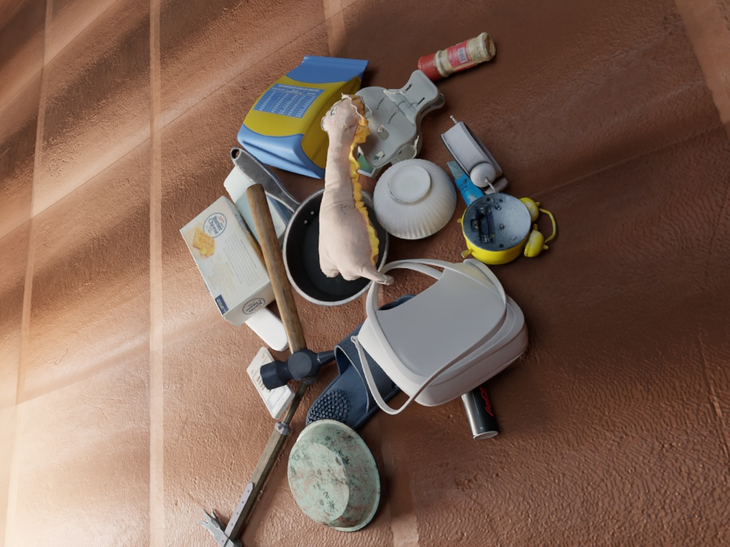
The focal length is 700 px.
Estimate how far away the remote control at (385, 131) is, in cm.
108.6
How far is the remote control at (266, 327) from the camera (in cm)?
116.3
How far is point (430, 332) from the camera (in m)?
0.844
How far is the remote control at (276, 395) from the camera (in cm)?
110.1
